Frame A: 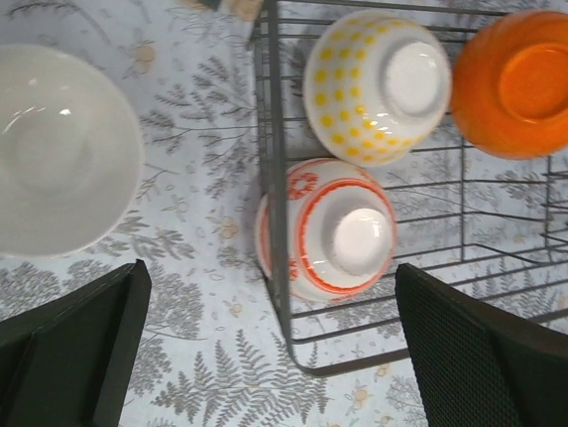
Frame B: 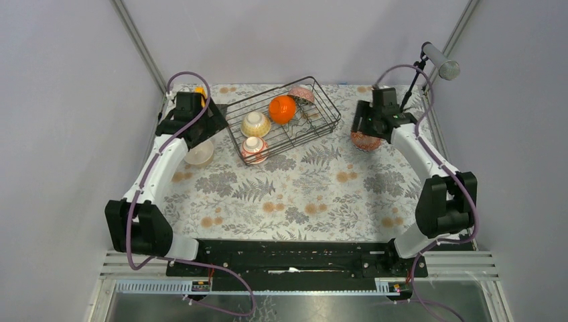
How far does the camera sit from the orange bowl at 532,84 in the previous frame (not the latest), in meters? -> ~0.299 metres
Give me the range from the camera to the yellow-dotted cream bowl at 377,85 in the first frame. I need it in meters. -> ~0.287 metres
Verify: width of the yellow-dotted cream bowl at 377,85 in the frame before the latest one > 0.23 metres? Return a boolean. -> False
